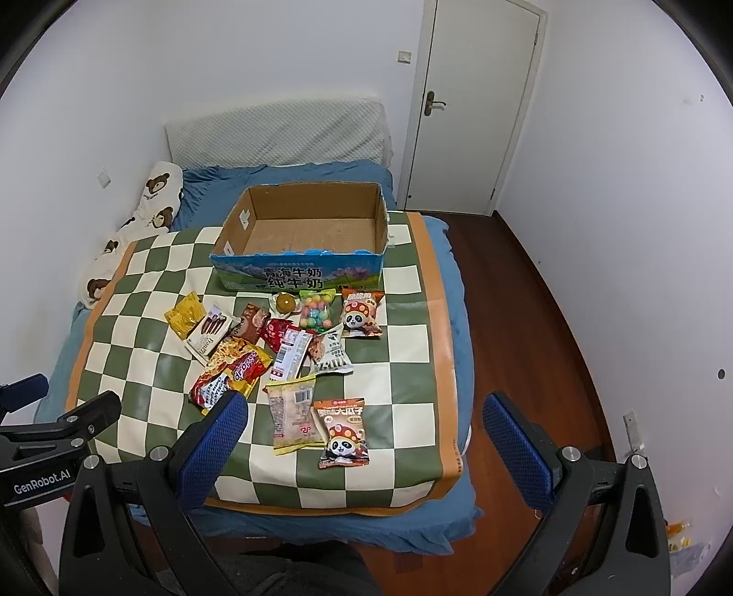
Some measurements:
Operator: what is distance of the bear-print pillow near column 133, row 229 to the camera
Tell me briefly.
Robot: About 106.3 centimeters.
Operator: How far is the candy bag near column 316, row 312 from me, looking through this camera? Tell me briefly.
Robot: 54.2 centimeters.
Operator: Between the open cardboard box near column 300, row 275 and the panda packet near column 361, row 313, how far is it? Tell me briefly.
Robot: About 13.5 centimeters apart.
